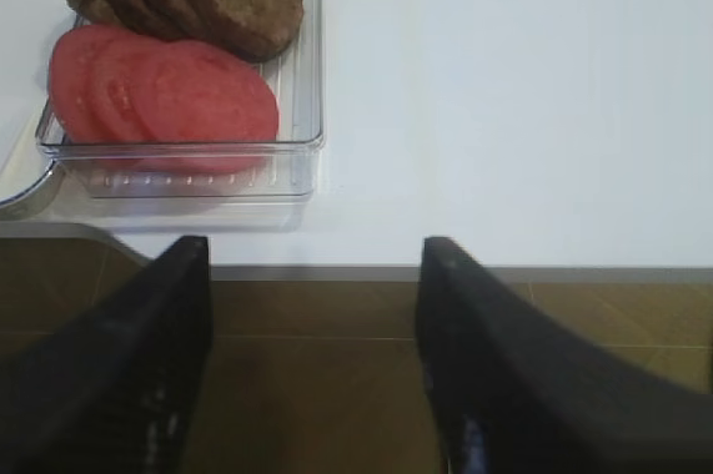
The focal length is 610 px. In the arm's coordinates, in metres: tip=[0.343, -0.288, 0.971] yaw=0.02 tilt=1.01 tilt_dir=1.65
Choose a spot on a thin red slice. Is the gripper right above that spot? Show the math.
Thin red slice: pixel (79, 46)
Going straight down, the gripper lands at: (343, 441)
Error right in the picture ≈ -0.123 m
Error up in the picture ≈ 0.168 m
Picture right, in the arm's axes = (cos(yaw), sin(yaw)) = (cos(0.02), sin(0.02)) = (1.000, 0.020)
Picture up, in the arm's axes = (-sin(yaw), cos(yaw)) = (-0.020, 1.000)
Move = error right · picture right + error up · picture up = -0.123 · (1.000, 0.020) + 0.168 · (-0.020, 1.000) = (-0.126, 0.166) m
Goal = tip + move = (0.343, -0.288) + (-0.126, 0.166) = (0.217, -0.122) m
Length of the move = √((-0.126)² + 0.166²) = 0.208 m
Lined up (within 0.02 m)? 0.208 ≥ 0.02, so no
